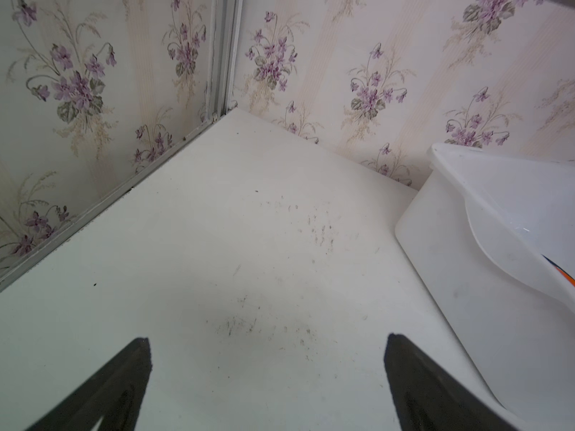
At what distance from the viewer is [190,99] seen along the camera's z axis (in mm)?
494

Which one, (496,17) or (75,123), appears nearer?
(75,123)

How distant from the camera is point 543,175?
1.554 feet

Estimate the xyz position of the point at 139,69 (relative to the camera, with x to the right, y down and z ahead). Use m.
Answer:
(-0.222, -0.205, 0.344)

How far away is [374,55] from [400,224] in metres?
0.32

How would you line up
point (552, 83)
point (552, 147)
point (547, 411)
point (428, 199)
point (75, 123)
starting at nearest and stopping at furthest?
point (547, 411), point (75, 123), point (428, 199), point (552, 83), point (552, 147)

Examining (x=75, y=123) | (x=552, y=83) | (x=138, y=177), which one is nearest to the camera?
(x=75, y=123)

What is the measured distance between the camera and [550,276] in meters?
0.23

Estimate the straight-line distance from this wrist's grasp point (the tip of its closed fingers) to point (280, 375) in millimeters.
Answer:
179

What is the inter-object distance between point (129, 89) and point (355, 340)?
0.45 meters

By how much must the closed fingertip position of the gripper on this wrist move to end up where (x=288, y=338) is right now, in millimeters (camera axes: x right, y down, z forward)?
(8, 76, 174)

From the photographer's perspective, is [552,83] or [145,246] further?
[552,83]

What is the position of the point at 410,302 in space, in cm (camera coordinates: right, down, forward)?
(17.0, 11.4, 35.3)

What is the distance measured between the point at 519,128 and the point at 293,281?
20.85 inches

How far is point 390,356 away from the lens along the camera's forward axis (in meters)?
0.10

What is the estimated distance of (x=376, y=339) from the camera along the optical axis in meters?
0.30

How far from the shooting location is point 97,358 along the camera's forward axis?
0.20 metres

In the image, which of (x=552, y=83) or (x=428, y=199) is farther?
(x=552, y=83)

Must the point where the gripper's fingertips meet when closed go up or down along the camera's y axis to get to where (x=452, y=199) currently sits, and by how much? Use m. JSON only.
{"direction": "up", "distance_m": 0.069}

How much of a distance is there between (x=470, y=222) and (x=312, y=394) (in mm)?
246

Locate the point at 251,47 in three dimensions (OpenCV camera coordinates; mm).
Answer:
(-84, -353, 535)

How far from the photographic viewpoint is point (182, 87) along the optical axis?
454 millimetres

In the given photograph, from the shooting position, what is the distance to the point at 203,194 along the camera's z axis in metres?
0.37

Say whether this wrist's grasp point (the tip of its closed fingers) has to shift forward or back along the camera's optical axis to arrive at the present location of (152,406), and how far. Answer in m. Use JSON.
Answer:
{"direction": "forward", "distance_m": 0.102}

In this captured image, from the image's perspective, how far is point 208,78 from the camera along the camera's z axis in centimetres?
52.7

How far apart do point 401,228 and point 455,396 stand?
0.37 meters

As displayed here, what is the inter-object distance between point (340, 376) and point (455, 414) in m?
0.23
